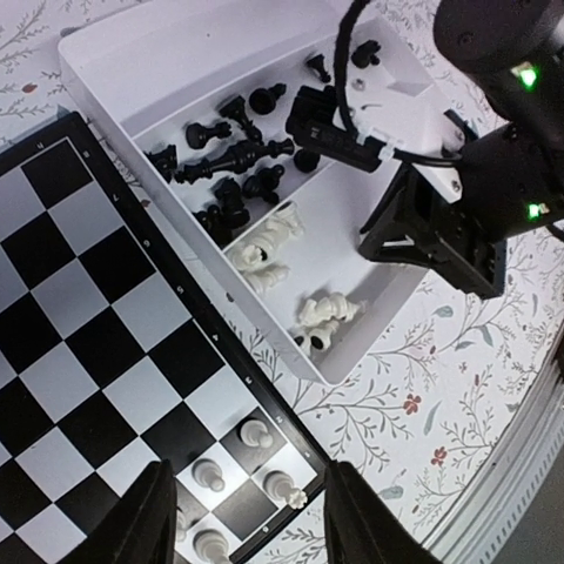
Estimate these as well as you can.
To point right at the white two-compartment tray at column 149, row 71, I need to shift seven centimetres left and eleven centimetres up.
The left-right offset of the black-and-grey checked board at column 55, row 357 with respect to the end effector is ten centimetres left.
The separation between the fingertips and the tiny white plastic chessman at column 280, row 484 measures fourteen centimetres.
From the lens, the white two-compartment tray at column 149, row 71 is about twenty-four centimetres away.
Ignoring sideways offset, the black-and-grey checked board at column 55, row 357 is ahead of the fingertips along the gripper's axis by nine centimetres.
